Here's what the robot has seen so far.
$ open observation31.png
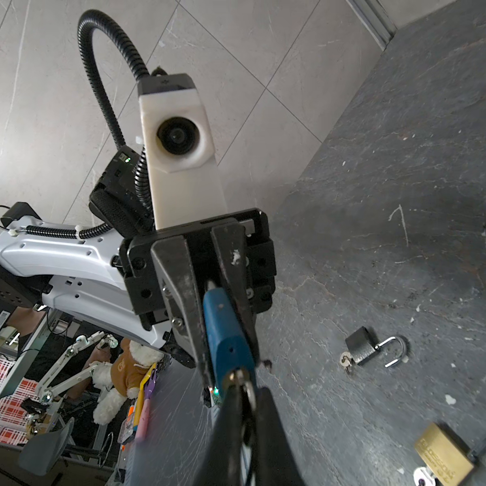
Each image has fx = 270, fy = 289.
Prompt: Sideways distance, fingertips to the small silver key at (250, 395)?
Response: 0.2 cm right

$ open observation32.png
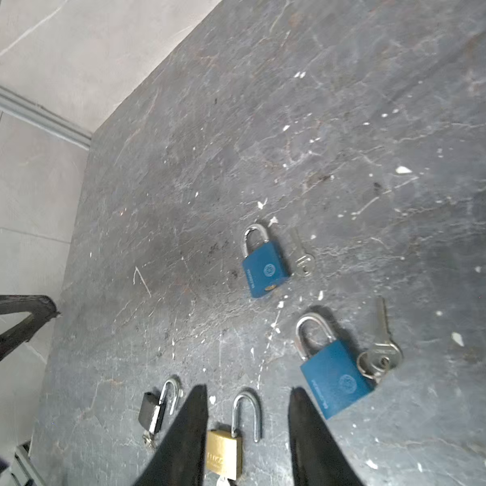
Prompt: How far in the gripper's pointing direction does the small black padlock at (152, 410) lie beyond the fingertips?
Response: 12.7 cm

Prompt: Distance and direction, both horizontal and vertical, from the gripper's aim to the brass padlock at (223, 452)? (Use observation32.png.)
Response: 1.8 cm left, then 16.1 cm down

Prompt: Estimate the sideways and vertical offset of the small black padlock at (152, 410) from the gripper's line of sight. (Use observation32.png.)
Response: 10.2 cm left, then 19.8 cm down

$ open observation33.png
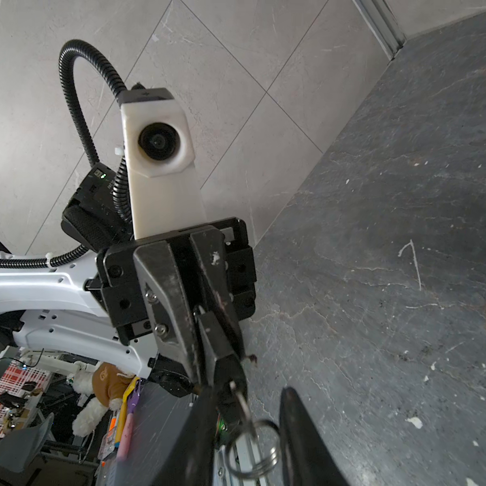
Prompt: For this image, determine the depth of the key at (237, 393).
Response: 10.1 cm

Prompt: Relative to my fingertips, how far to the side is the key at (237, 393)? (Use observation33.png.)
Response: 0.3 cm left

